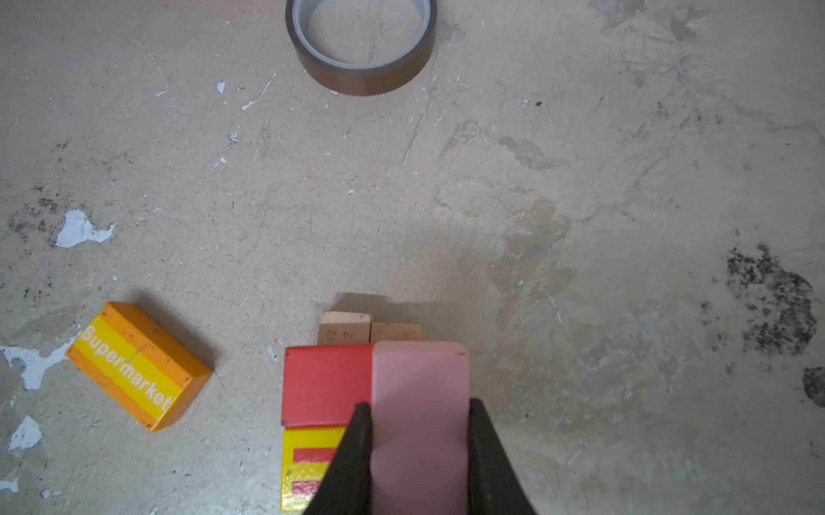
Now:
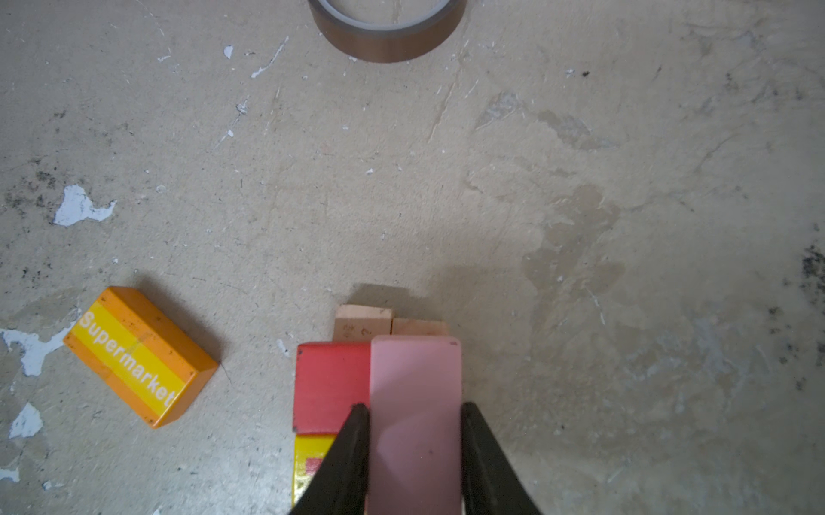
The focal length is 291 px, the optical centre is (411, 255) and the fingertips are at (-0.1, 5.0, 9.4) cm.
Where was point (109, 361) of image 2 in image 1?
[109, 371]
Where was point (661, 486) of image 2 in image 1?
[615, 464]
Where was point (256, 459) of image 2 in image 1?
[248, 458]
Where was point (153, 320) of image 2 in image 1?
[150, 332]
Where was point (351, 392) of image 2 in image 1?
[335, 389]
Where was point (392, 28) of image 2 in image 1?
[368, 66]
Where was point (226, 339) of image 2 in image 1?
[219, 348]
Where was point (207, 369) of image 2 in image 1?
[201, 376]
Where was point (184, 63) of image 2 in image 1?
[180, 97]
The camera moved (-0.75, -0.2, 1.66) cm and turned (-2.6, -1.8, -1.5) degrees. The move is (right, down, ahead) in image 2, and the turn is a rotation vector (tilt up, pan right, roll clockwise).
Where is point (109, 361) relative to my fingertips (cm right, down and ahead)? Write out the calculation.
Same point in image 1: (109, 371)
Lens distortion: small
Corrected for the turn = (109, 371) rotated by (2.6, 1.8, 1.5) degrees = (129, 345)
Parallax in x = 129 - 109 = 20 px
Pixels from centre = 129 - 411 = -282 px
Depth = (focal length * move right - pixels from centre * move ahead) / parallax = (291 * (-0.75) - (-282) * 1.66) / 20 = (-218.25 - (-468.12)) / 20 = 249.87 / 20 = 12.5 cm
Right of the camera: about -13.0 cm
Down from the camera: about 4.3 cm
Offset = (right, down, depth) - fingertips = (-13.0, 4.3, 12.5) - (-0.1, 5.0, 9.4) = (-12.9, -0.7, 3.1) cm
Between the fingers? no
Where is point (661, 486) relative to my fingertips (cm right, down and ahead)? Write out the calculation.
Same point in image 1: (615, 464)
Lens distortion: small
Corrected for the turn = (615, 464) rotated by (2.6, 1.8, 1.5) degrees = (617, 454)
Parallax in x = 617 - 661 = -44 px
Pixels from centre = 617 - 411 = 206 px
Depth = (focal length * move right - pixels from centre * move ahead) / parallax = (291 * (-0.75) - 206 * 1.66) / (-44) = (-218.25 - 341.96) / (-44) = -560.21 / (-44) = 12.7 cm
Right of the camera: about 11.0 cm
Down from the camera: about 9.5 cm
Offset = (right, down, depth) - fingertips = (11.0, 9.5, 12.7) - (-0.1, 5.0, 9.4) = (11.1, 4.5, 3.3) cm
Between the fingers? no
